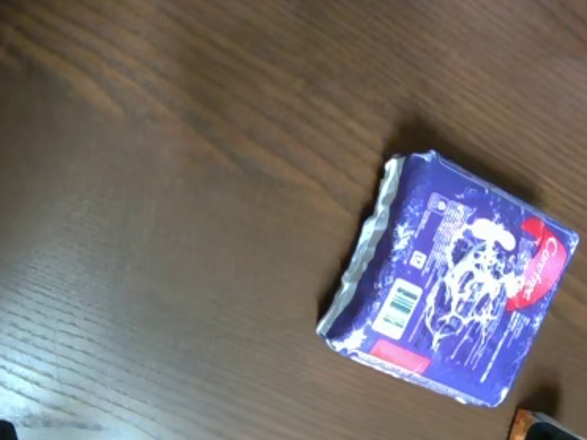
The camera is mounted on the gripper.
[request] If the gripper fingers can only open to 8 cm, is the purple foil packet at pixel (463, 254) narrow enough to fit between them?
[reply] no
[request] left or right: which way must the barcode at pixel (396, 311) shift to be centred horizontally in the frame?
[reply] left
